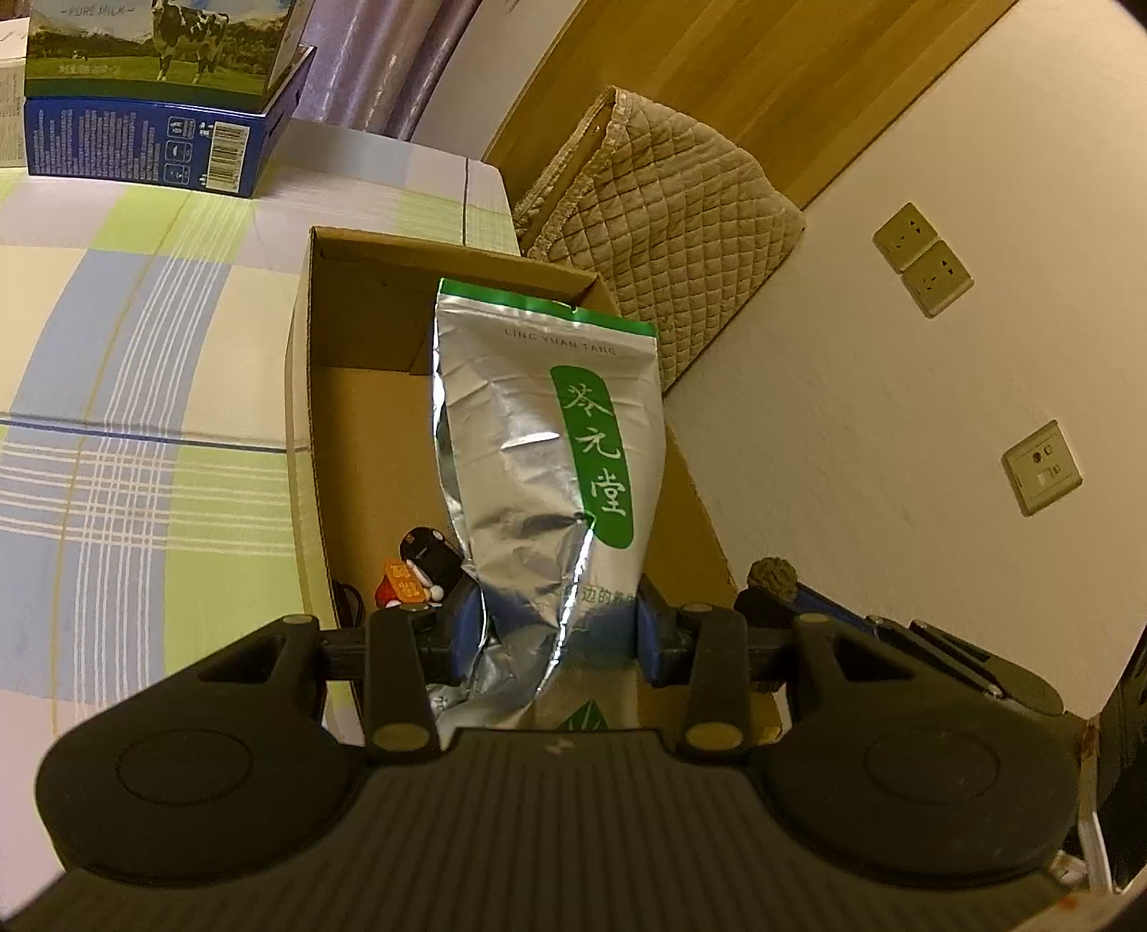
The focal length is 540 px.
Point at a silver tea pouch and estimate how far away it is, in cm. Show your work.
Location: (547, 393)
Endpoints: (449, 507), (655, 503)
Size in pixels = sqrt((655 - 449)^2 + (507 - 503)^2) = 206 px
Actual size ≈ 5.5 cm
Depth = focal length * actual size / size in pixels = 540 * 5.5 / 206 = 14.4 cm
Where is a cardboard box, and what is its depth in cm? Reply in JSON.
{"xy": [224, 147], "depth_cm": 35.2}
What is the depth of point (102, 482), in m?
0.25
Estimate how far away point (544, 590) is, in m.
0.12
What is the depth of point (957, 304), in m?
0.55
